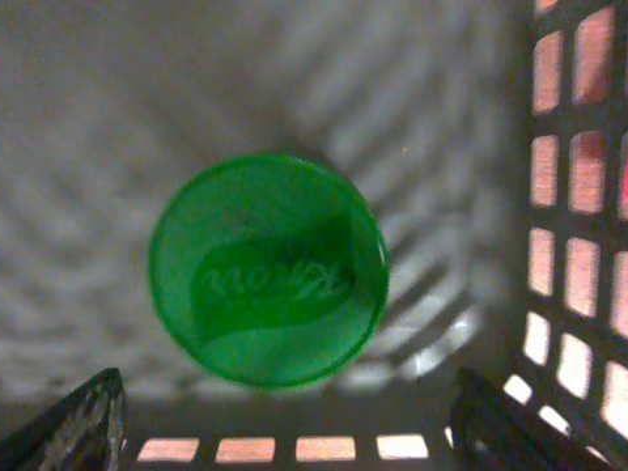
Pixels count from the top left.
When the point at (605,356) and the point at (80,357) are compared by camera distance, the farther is the point at (80,357).
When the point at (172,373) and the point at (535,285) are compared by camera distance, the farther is the point at (172,373).
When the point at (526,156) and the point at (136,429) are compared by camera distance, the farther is the point at (136,429).
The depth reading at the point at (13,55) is 7in.
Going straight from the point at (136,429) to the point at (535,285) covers 8in.
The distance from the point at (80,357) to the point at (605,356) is 9in.
